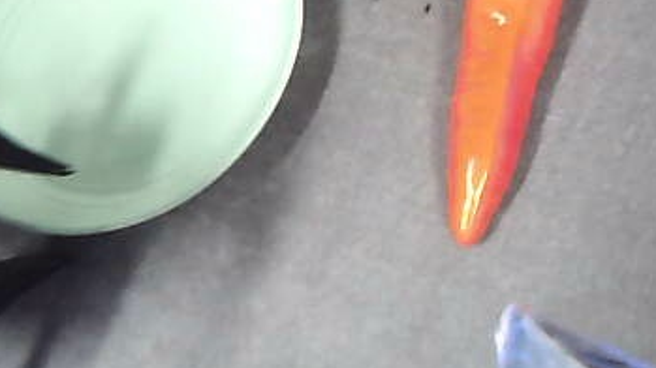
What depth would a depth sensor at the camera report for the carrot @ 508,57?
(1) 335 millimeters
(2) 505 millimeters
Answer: (1)
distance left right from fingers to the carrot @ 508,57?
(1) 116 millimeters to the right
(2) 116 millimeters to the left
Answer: (1)
